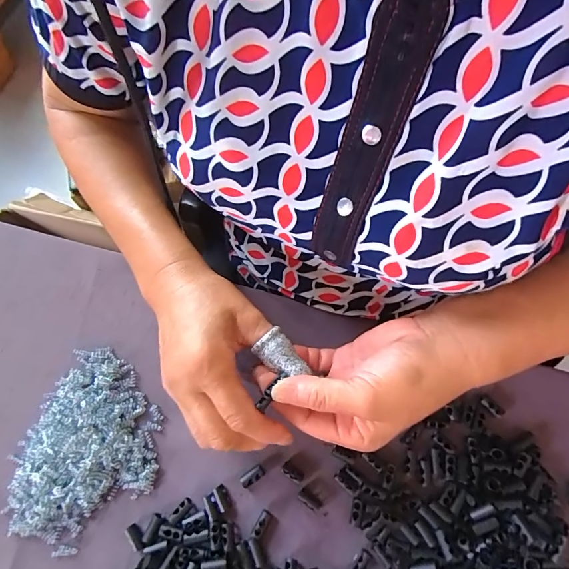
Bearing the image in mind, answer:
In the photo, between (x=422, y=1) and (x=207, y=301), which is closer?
(x=422, y=1)

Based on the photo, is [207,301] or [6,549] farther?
[6,549]

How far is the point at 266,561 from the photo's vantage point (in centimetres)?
26.9

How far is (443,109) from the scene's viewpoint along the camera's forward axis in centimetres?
17.8

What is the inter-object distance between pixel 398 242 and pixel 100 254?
285 mm

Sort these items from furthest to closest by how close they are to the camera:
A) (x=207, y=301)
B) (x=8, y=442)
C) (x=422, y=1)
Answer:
(x=8, y=442) > (x=207, y=301) > (x=422, y=1)

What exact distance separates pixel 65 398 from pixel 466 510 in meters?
0.324

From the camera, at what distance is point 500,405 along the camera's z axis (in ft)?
0.972

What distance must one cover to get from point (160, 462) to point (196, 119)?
258mm

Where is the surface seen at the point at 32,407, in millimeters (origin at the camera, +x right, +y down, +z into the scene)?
(-221, 108, 325)

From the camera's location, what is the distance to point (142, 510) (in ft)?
0.935

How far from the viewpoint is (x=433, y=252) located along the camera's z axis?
0.688ft

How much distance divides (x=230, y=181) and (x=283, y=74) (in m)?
0.072

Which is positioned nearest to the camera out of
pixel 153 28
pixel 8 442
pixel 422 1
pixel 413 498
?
pixel 422 1

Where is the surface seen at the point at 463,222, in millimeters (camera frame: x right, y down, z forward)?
(96, -33, 198)

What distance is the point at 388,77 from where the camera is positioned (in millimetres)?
175

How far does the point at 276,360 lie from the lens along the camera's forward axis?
0.802 feet

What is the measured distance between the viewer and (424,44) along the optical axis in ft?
0.524

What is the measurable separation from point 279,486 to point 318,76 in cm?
28.0

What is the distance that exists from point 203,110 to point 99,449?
0.257 m

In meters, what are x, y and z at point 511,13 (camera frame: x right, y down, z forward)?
(0.089, -0.106, 0.145)

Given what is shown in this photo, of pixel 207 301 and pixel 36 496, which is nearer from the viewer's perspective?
pixel 207 301

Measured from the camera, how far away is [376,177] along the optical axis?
8.15 inches
